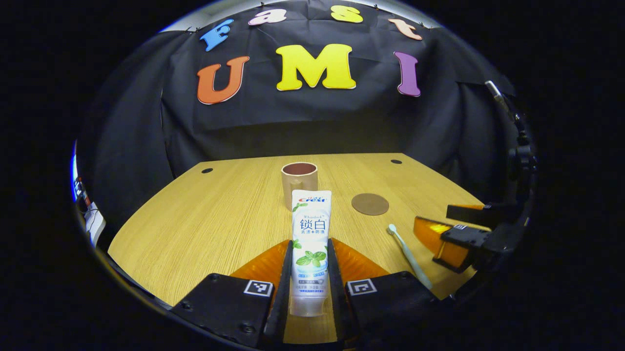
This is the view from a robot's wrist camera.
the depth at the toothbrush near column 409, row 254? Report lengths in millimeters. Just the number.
180

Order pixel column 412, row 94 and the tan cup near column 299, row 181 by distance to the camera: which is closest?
tan cup near column 299, row 181

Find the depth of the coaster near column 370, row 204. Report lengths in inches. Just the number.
12.8

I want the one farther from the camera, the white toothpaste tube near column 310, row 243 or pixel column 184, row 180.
pixel column 184, row 180

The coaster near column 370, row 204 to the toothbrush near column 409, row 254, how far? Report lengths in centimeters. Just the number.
16.3

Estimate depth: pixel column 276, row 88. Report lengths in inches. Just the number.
21.4

